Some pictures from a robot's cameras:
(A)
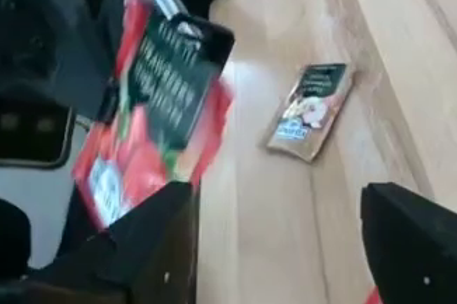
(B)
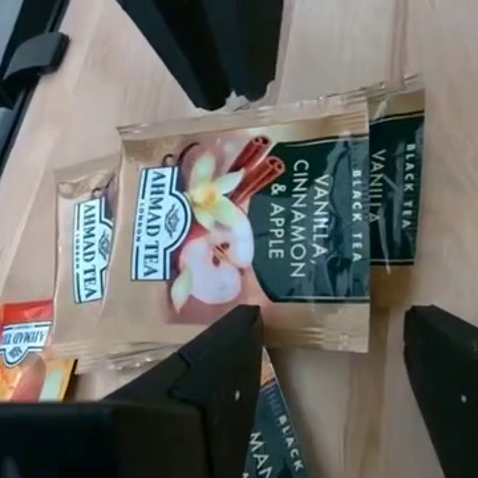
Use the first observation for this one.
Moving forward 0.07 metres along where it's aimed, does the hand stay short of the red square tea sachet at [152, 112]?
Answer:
Nope.
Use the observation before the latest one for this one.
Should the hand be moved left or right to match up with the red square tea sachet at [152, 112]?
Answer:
Left.
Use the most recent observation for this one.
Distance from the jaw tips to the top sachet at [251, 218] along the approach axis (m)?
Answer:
Looks like 0.014 metres.
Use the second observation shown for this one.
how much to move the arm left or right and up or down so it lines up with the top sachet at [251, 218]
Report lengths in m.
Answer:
Adjust 0.022 metres left and 0.021 metres up.
